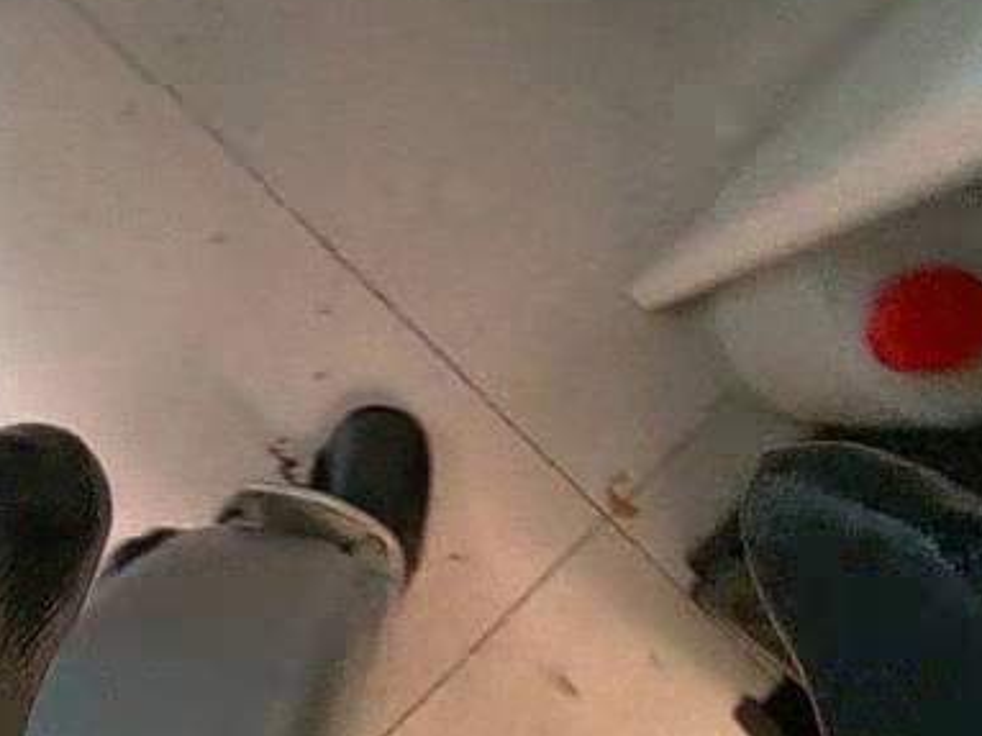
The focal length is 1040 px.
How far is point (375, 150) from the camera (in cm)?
65.1
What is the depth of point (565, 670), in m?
0.639
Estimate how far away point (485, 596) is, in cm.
64.4
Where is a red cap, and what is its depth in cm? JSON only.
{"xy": [932, 316], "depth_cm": 42.8}
